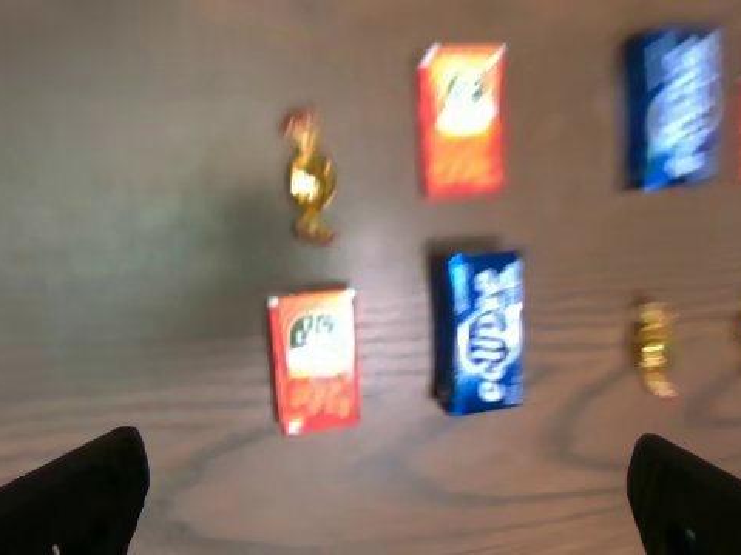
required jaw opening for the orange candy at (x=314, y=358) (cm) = 3.9
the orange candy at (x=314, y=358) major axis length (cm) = 6.5
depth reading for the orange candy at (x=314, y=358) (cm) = 22.5
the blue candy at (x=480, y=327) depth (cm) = 22.8
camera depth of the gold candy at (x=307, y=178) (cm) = 22.3
